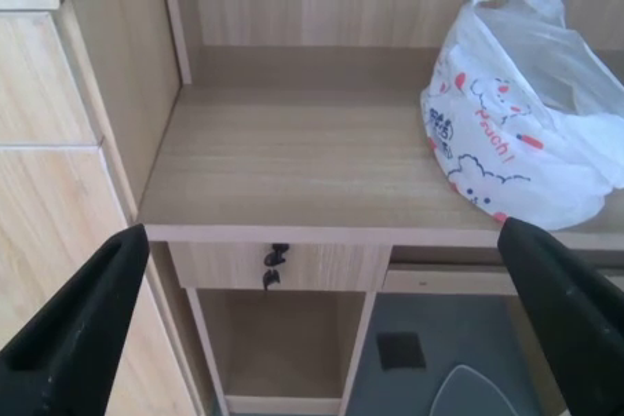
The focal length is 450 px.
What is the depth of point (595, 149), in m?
0.431
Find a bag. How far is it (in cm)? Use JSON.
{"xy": [528, 124], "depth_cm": 44.6}
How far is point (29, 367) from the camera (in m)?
0.084
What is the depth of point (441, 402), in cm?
98.5
